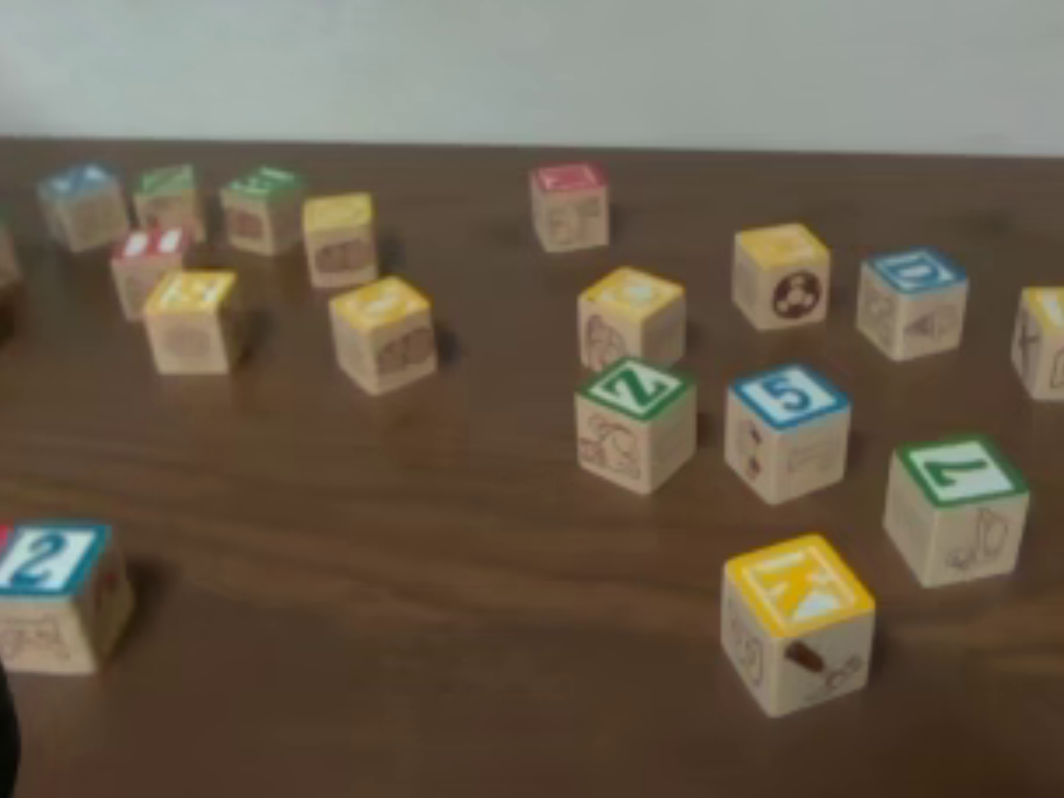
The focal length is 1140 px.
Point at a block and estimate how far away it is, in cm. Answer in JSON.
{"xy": [796, 596], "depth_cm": 29.5}
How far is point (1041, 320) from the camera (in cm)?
40.6
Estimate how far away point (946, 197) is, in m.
0.557
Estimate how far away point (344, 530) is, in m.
0.373
